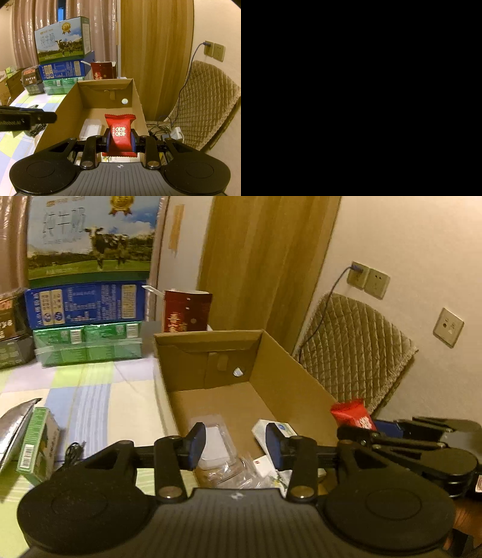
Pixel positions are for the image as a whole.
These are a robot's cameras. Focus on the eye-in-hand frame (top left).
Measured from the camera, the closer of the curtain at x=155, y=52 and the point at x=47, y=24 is the curtain at x=155, y=52.
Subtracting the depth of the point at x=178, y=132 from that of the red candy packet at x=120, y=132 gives -43.2 cm.
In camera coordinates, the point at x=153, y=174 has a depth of 4.9 cm.
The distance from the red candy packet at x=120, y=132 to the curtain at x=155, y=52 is 66.6 cm.
